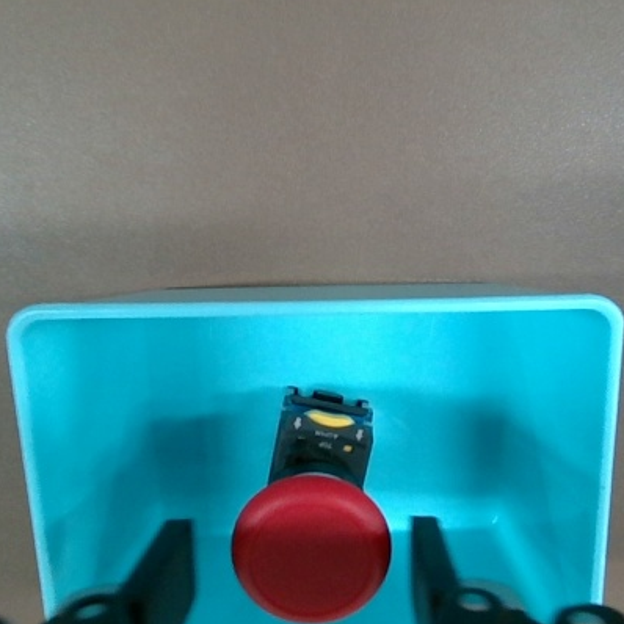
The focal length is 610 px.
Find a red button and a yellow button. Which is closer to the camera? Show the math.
Red button: pixel (312, 540), depth ≈ 14.0 cm
Yellow button: pixel (330, 420), depth ≈ 17.5 cm
Comparison: 14.0 < 17.5
Closer to the camera: red button
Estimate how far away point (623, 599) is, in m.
0.233
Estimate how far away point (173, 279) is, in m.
0.206
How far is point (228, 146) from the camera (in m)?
0.197
